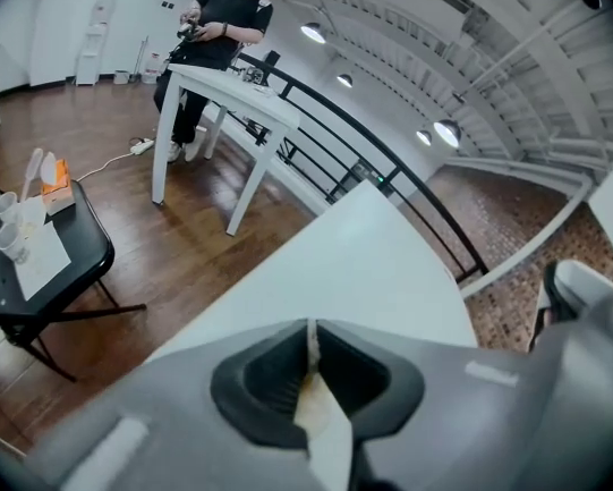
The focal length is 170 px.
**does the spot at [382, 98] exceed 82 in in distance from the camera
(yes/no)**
yes

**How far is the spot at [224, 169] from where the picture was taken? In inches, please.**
52.2 in

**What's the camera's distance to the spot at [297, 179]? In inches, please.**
69.3 in

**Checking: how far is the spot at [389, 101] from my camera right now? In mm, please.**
3882 mm

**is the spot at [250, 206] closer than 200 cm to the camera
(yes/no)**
yes

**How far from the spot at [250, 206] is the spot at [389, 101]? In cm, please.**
562.9 cm

